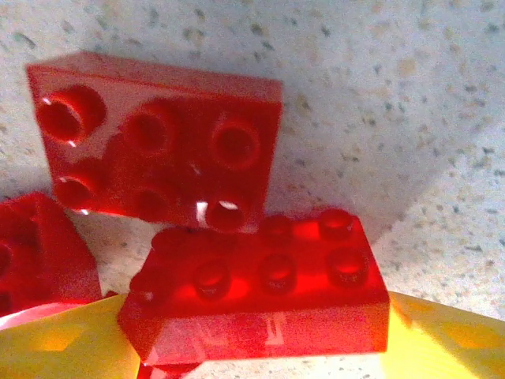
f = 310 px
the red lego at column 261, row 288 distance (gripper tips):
0.024 metres.
